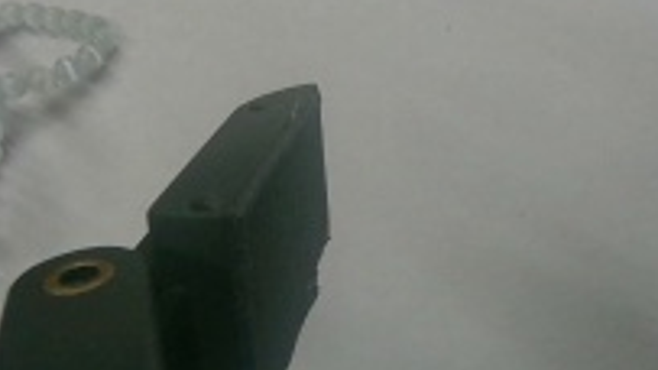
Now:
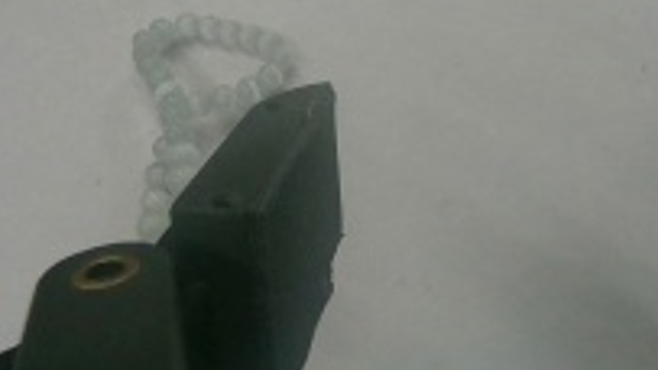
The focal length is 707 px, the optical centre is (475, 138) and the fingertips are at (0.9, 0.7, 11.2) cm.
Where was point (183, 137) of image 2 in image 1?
out of view
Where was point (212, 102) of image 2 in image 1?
[27, 82]
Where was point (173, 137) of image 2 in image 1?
out of view
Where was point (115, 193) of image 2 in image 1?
out of view
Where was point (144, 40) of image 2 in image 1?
out of view
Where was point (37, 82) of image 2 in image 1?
out of view
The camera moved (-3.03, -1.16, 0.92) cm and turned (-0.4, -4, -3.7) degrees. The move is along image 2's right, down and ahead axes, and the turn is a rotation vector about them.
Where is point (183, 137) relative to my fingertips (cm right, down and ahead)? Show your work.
Match in image 1: out of view, so can't triangulate
Depth by eye ≈ 15.0 cm
Right of the camera = (x - centre x) · depth / focal length = (183 - 475) · 15.0 / 707 = -6.2 cm
Down from the camera = (y - centre y) · depth / focal length = (137 - 138) · 15.0 / 707 = 0.0 cm
Offset = (right, down, depth) - fingertips = (-6.2, 0.0, 15.0) - (0.9, 0.7, 11.2) = (-7.1, -0.7, 3.8) cm
Is that point where the fingertips would close? no
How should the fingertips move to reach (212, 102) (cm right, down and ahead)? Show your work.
Match in image 1: (27, 82)
Lens distortion: small
Without the rotation = (27, 82) rotated by (0.4, 4, 3.7) degrees = (97, 53)
Parallax in x = 97 - 212 = -115 px
Pixels from centre = 97 - 475 = -378 px
Depth = (focal length · move right - pixels from centre · move ahead) / parallax = (707 · (-3.03) - (-378) · 0.92) / (-115) = (-2142.21 - (-347.76)) / (-115) = -1794.45 / (-115) = 15.6 cm
Right of the camera = (x - centre x) · depth / focal length = (212 - 475) · 15.6 / 707 = -5.8 cm
Down from the camera = (y - centre y) · depth / focal length = (102 - 138) · 15.6 / 707 = -0.8 cm
Offset = (right, down, depth) - fingertips = (-5.8, -0.8, 15.6) - (0.9, 0.7, 11.2) = (-6.7, -1.5, 4.4) cm
Is that point where the fingertips would close? no
